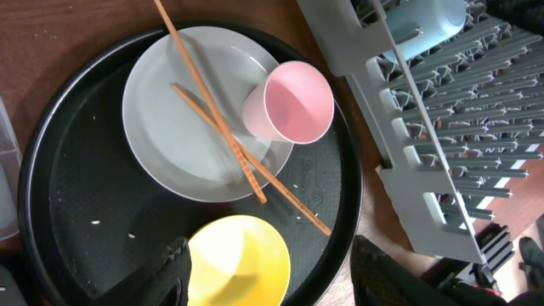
[request] distance camera the surface at 308,291
Use centimeters. No need to be exact.
[reply] The surface at 308,291 has a depth from the camera of 35 cm.
[request] distance camera the surface at 189,42
Use centimeters. No need to be exact.
[reply] The surface at 189,42 has a depth from the camera of 29 cm.
[request] distance camera the surface at 153,292
Use centimeters. No need to be exact.
[reply] The surface at 153,292 has a depth from the camera of 7 cm.
[request] distance camera the surface at 193,116
Use centimeters. No need to be exact.
[reply] The surface at 193,116 has a depth from the camera of 30 cm.
[request] distance camera the surface at 94,189
Use centimeters. No need to be exact.
[reply] The surface at 94,189 has a depth from the camera of 26 cm.
[request] distance camera the surface at 495,273
Use centimeters. No need to be exact.
[reply] The surface at 495,273 has a depth from the camera of 48 cm.
[request] For this image, determine the depth of the surface at 472,133. Use centimeters. No need to be exact.
[reply] In this image, the depth of the surface at 472,133 is roughly 38 cm.
